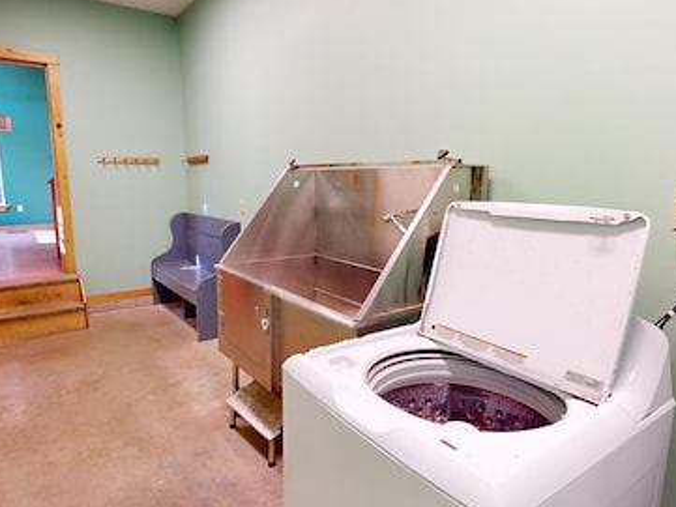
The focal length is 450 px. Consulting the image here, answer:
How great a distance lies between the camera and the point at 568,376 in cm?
108

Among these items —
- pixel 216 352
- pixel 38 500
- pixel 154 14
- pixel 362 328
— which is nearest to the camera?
pixel 362 328

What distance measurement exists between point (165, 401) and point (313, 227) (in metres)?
1.38

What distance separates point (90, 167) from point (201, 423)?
119 inches

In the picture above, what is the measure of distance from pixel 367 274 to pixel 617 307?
146cm

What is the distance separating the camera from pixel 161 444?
231 centimetres

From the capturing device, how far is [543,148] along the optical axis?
169 centimetres

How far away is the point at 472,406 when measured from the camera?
4.48 ft

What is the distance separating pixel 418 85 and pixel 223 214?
96.1 inches

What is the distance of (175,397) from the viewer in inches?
109

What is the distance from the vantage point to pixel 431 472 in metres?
0.81

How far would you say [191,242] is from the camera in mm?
4679

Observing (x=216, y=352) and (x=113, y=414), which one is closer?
(x=113, y=414)

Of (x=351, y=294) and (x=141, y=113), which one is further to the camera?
(x=141, y=113)

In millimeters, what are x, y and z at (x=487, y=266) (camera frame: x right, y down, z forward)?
(430, 37, 1316)

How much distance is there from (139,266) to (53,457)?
2747 mm

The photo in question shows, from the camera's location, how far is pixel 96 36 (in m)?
4.15

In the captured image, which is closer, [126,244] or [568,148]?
[568,148]

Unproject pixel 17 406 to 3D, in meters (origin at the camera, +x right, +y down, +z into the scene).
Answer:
(-1.89, 0.90, 2.65)

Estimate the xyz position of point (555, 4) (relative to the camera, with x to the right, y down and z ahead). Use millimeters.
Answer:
(760, -876, 1595)

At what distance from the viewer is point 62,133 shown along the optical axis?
4119 millimetres

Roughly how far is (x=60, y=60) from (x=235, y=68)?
5.74 ft

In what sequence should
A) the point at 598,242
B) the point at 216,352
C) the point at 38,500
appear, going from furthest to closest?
the point at 216,352, the point at 38,500, the point at 598,242
